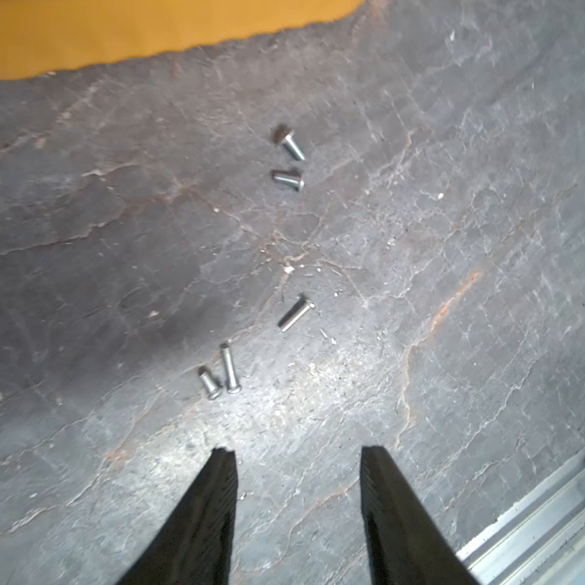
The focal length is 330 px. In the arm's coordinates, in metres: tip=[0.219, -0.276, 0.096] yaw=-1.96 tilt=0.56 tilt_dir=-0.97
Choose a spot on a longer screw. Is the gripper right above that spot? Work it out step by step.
Longer screw: at (225, 348)
Where the gripper would land: (242, 384)
Offset right in the picture ~ -0.009 m
Offset up in the picture ~ 0.019 m
Picture right, in the arm's axes = (cos(yaw), sin(yaw)) = (cos(-1.96), sin(-1.96)) = (-0.379, -0.925)
Picture up, in the arm's axes = (-sin(yaw), cos(yaw)) = (0.925, -0.379)
Move = offset right * picture right + offset up * picture up = -0.009 * (-0.379, -0.925) + 0.019 * (0.925, -0.379) = (0.021, 0.001) m
New position = tip + move = (0.219, -0.276) + (0.021, 0.001) = (0.240, -0.275) m
Length of the move = sqrt(0.021**2 + 0.001**2) = 0.021 m
Lined up (within 0.02 m)? 0.021 >= 0.02, so no
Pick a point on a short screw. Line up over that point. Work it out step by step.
Short screw: at (284, 139)
Where the gripper would land: (242, 384)
Offset right in the picture ~ 0.023 m
Offset up in the picture ~ 0.122 m
Picture right, in the arm's axes = (cos(yaw), sin(yaw)) = (cos(-1.96), sin(-1.96)) = (-0.379, -0.925)
Picture up, in the arm's axes = (-sin(yaw), cos(yaw)) = (0.925, -0.379)
Move = offset right * picture right + offset up * picture up = 0.023 * (-0.379, -0.925) + 0.122 * (0.925, -0.379) = (0.104, -0.068) m
New position = tip + move = (0.219, -0.276) + (0.104, -0.068) = (0.323, -0.344) m
Length of the move = sqrt(0.104**2 + (-0.068)**2) = 0.124 m
Lined up before the move (within 0.02 m)? 0.124 >= 0.02, so no
